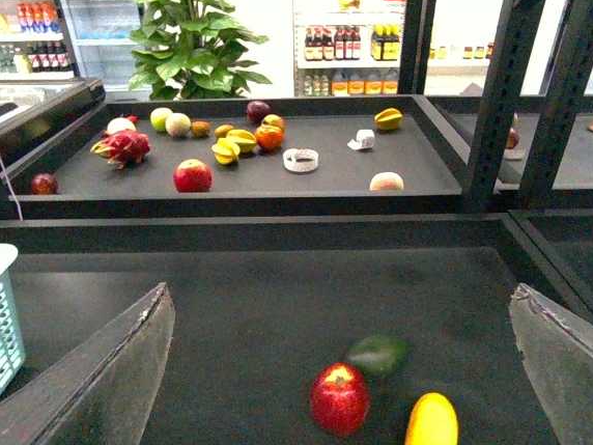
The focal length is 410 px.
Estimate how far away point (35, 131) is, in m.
1.241
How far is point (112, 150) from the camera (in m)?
1.196
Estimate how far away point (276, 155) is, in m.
1.264
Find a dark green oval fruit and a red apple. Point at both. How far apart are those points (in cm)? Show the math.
Dark green oval fruit: at (378, 354), depth: about 56.8 cm
Red apple: at (192, 175), depth: about 104.6 cm
Gap across the image: about 46.9 cm
Depth gap = 104.6 - 56.8 = 47.8 cm
Straight-line distance = sqrt(gap across the image^2 + depth gap^2) = sqrt(46.9^2 + 47.8^2) = 67.0 cm
